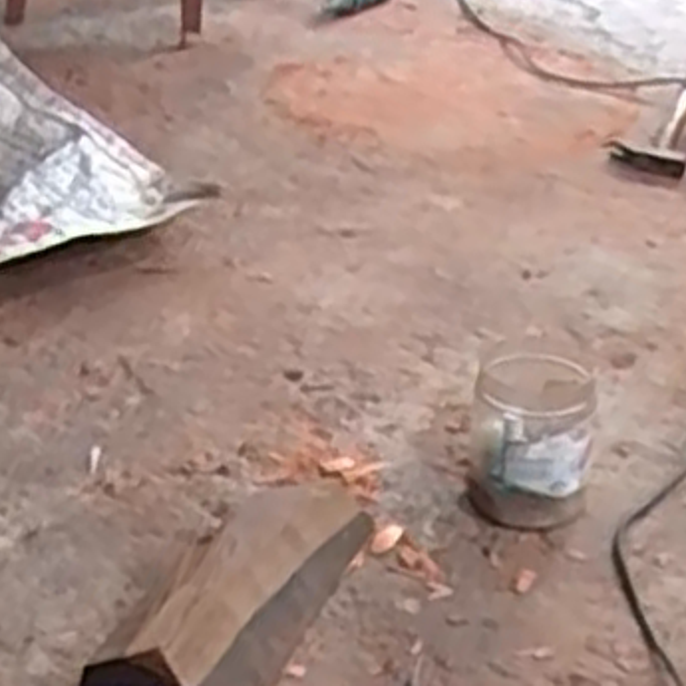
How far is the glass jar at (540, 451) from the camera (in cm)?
100.8
